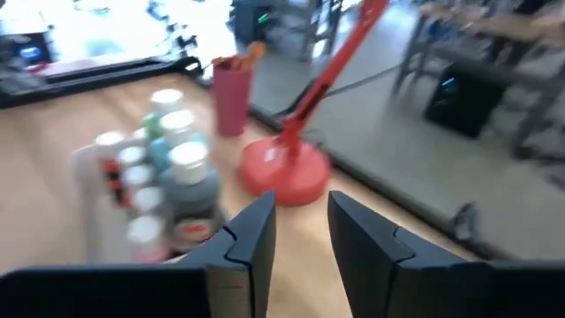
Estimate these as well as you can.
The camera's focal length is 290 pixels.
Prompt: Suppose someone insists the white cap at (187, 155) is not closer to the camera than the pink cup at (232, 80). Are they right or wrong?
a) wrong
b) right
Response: a

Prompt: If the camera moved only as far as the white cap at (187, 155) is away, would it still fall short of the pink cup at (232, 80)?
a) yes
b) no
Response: a

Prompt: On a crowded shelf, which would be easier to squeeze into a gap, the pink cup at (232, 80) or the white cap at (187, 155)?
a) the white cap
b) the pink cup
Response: a

